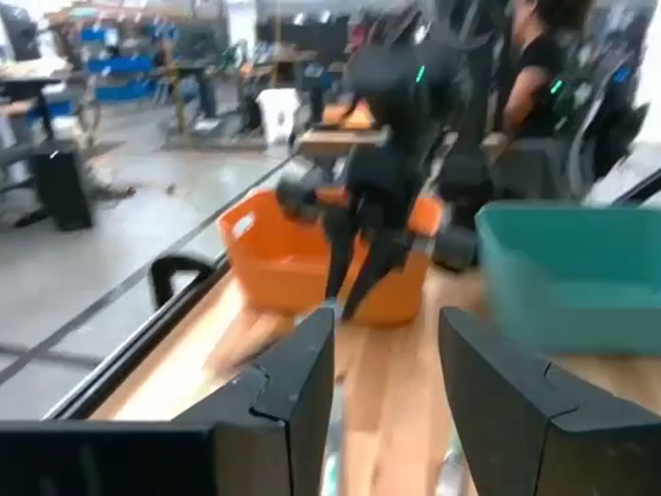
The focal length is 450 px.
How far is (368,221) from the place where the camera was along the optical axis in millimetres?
394

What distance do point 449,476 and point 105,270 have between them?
282.3 centimetres

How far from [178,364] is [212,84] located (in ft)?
18.837

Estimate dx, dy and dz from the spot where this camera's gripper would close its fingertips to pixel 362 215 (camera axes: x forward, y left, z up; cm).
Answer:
(28.6, -1.4, 4.9)

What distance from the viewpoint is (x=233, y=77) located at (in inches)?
220.46

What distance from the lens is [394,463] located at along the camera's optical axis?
1.228 feet

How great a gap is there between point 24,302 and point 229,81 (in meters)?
3.991

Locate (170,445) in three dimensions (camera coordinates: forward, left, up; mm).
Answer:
(35, 12, -15)

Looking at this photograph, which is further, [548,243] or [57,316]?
[57,316]

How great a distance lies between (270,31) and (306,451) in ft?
19.266

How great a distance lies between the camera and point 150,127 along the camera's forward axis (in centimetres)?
606.5

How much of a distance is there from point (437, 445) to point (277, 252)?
16.04 inches

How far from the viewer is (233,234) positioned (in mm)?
576

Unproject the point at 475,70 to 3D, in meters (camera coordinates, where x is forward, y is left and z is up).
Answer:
(0.598, -0.198, 0.241)

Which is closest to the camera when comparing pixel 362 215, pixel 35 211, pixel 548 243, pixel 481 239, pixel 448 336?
pixel 448 336

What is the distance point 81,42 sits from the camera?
5087mm

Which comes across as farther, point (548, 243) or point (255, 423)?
point (548, 243)

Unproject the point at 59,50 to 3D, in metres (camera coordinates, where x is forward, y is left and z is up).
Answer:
(4.903, 2.910, 2.128)

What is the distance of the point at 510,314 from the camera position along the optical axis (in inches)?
18.99

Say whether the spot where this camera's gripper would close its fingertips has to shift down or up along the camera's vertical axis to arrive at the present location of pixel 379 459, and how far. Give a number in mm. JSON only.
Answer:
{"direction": "down", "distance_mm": 161}

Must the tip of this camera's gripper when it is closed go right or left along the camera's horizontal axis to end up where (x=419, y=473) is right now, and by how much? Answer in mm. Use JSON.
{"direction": "right", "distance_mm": 59}

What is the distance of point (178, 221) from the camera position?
3.512 meters

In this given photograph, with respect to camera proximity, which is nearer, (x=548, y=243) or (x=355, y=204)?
(x=355, y=204)

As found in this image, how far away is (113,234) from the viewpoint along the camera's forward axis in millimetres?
3302

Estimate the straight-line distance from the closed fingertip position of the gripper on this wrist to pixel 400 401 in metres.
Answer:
0.361

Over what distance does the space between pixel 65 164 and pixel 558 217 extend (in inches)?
139.84

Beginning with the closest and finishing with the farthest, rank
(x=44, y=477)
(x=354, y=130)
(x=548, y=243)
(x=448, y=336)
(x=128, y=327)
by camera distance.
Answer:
(x=44, y=477)
(x=448, y=336)
(x=548, y=243)
(x=354, y=130)
(x=128, y=327)
